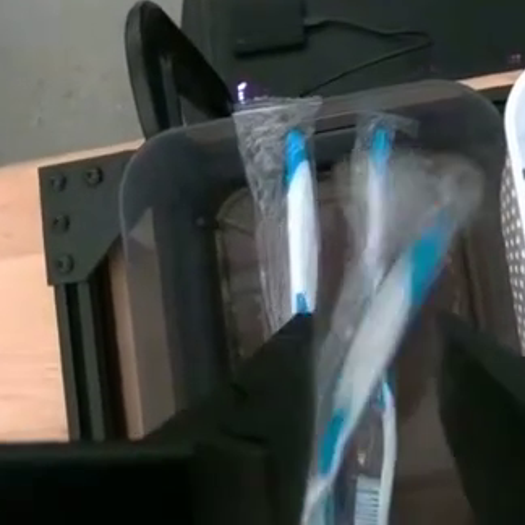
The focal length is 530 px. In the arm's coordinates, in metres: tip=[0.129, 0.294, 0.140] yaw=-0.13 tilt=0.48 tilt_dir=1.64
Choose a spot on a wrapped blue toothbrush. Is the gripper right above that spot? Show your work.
Wrapped blue toothbrush: at (397, 292)
Spot straight below the gripper: (375, 316)
Gap right in the picture ≈ 0.009 m
Gap up in the picture ≈ 0.009 m
Picture right, in the arm's axes = (cos(yaw), sin(yaw)) = (cos(-0.13), sin(-0.13)) = (0.992, -0.130)
Picture up, in the arm's axes = (-sin(yaw), cos(yaw)) = (0.130, 0.992)
Move = gap right × picture right + gap up × picture up = 0.009 × (0.992, -0.130) + 0.009 × (0.130, 0.992) = (0.010, 0.008) m
Target = tip + move = (0.129, 0.294) + (0.010, 0.008) = (0.139, 0.302) m
Length of the move = √(0.010² + 0.008²) = 0.013 m
Lined up (within 0.02 m)? 0.013 < 0.02, so yes
